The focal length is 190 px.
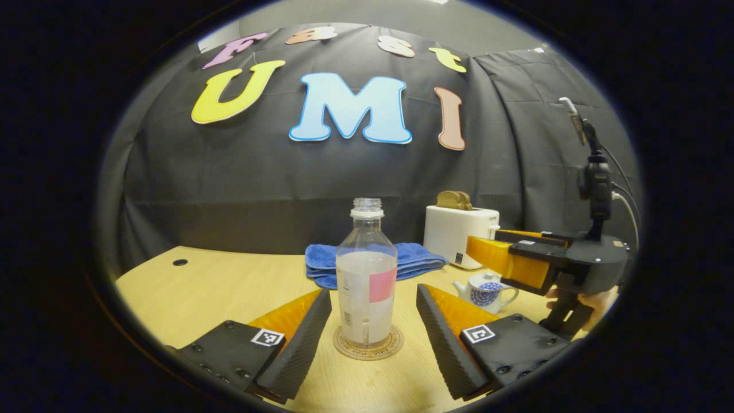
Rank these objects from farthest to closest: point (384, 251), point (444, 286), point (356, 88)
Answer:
point (356, 88), point (444, 286), point (384, 251)

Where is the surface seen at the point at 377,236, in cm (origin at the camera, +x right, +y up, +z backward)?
(1.0, -2.8, -17.2)

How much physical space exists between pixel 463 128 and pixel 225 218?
878mm

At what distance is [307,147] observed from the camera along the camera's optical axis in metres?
0.46

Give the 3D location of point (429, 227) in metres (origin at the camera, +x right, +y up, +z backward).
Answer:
(0.187, -0.056, -0.521)

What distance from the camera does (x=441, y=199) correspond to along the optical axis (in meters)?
0.50

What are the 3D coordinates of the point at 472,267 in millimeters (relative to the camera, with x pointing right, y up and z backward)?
(278, -170, -406)

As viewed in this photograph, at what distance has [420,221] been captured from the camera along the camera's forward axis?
1.801ft

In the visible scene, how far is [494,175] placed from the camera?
58.3cm

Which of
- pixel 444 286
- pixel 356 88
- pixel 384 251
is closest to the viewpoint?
pixel 384 251

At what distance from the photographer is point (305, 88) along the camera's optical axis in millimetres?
432

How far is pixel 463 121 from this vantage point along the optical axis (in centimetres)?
55.1

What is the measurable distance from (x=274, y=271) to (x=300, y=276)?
7.7 cm

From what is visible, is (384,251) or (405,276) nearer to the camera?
(384,251)

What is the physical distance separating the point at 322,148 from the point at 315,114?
0.411 ft

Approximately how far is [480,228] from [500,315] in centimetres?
24.9

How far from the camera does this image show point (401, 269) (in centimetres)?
40.0

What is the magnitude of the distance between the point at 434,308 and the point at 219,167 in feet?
2.03

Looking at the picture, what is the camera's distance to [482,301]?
0.19 meters

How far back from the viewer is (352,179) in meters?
0.49

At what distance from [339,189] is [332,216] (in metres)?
0.09

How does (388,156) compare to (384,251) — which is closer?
(384,251)
